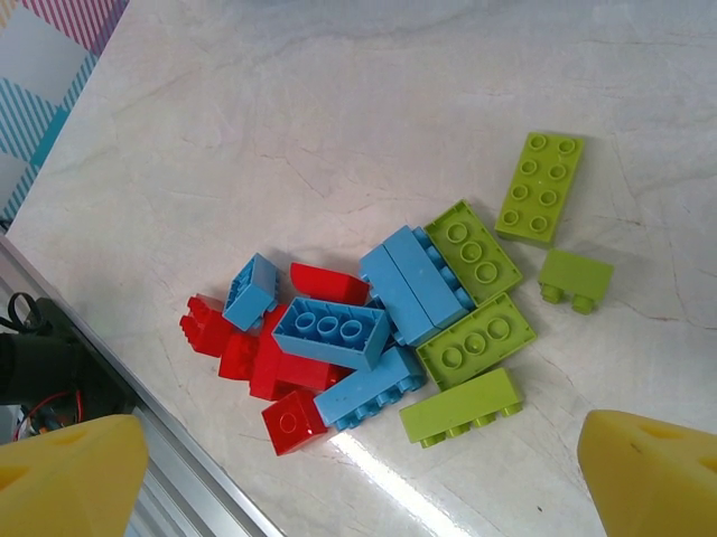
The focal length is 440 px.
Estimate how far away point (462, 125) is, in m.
0.306
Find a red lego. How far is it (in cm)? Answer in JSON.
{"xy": [292, 420], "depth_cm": 28.7}
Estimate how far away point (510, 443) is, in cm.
24.7
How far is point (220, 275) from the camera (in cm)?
37.5
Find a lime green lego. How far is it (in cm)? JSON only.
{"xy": [449, 413], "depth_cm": 23.5}
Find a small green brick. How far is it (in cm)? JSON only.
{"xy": [486, 273], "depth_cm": 26.7}
